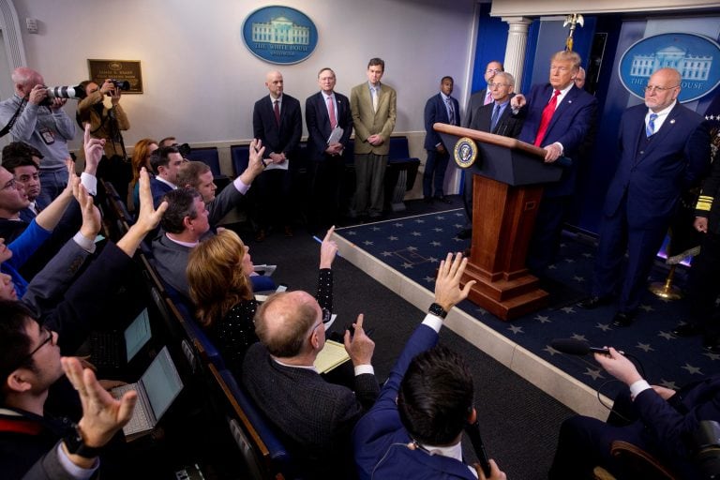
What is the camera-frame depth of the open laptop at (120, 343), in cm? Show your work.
Edge pixels: (90, 359), (151, 328)
True size parallel to the image plane: about 28.9 cm
Size in pixels = sqrt((151 - 90)^2 + (359 - 328)^2) = 68 px
Focal length: about 460 px
Depth = focal length * true size / size in pixels = 460 * 28.9 / 68 = 195.5 cm
